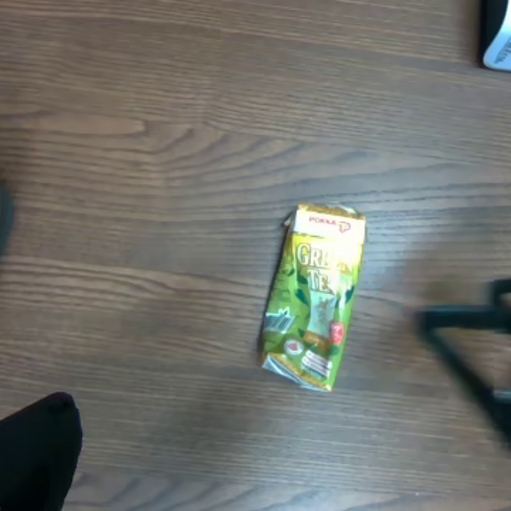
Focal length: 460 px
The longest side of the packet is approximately 13.2 cm.
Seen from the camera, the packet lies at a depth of 33.9 cm.
